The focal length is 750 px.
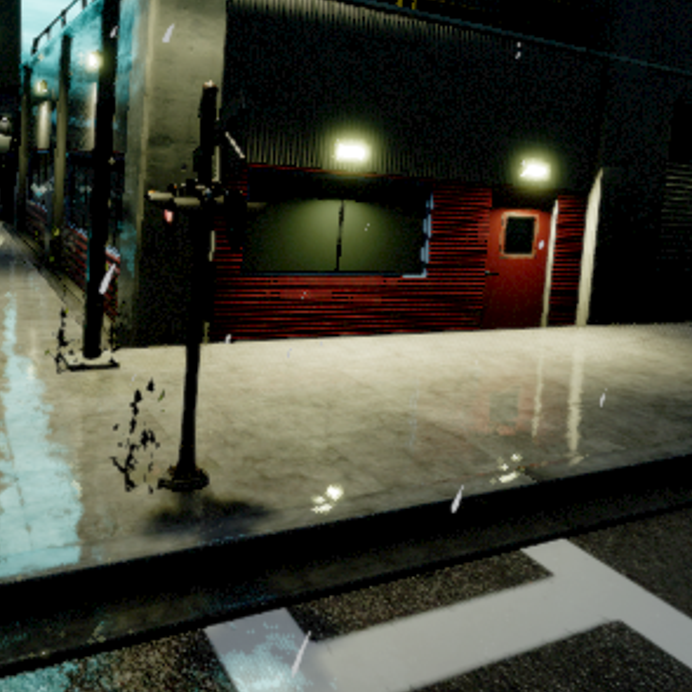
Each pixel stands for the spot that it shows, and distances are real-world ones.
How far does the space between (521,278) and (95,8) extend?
28.4 feet

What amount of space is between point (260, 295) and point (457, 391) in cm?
338

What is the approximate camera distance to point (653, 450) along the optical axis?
7259 millimetres

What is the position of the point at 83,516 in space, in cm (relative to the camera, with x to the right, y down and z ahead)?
(-173, 108, 541)

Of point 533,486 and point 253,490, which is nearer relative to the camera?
point 253,490

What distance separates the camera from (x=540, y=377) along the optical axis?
9.79m

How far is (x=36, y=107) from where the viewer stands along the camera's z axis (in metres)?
21.5

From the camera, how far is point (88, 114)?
14.0m

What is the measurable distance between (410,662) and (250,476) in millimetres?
2153

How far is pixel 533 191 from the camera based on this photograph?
41.9 ft

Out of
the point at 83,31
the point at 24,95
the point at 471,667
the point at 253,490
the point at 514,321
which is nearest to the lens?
the point at 471,667

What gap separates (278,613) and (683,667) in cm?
240

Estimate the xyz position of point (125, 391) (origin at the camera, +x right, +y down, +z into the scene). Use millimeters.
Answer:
(-2241, 406, 8129)

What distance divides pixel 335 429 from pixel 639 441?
304 cm

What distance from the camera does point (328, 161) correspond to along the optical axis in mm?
10755

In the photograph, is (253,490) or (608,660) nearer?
(608,660)

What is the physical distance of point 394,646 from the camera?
465 centimetres

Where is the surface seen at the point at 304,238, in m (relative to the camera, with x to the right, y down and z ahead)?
(-0.58, -1.63, 11.02)

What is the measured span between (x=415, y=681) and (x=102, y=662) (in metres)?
1.67

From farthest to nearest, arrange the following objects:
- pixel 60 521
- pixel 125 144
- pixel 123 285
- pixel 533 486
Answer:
pixel 125 144 > pixel 123 285 > pixel 533 486 > pixel 60 521

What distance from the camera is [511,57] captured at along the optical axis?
38.7 feet

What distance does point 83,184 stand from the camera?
1512 centimetres

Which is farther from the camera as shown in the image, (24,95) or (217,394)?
(24,95)
